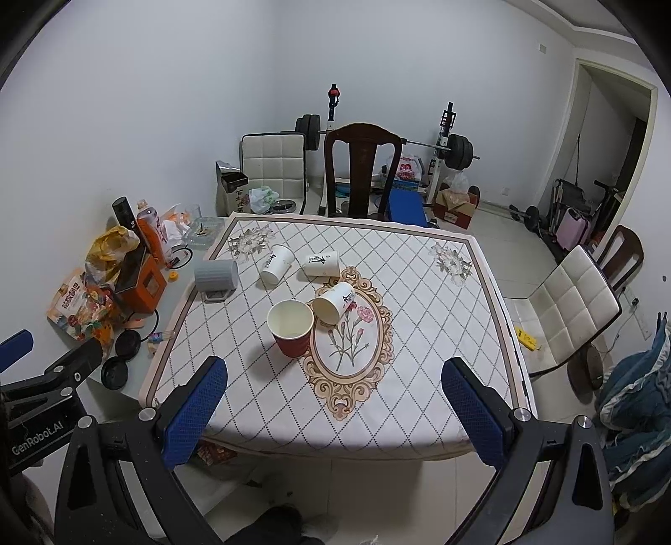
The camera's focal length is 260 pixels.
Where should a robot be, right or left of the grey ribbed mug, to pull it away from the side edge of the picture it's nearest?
right
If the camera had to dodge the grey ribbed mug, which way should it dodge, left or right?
right
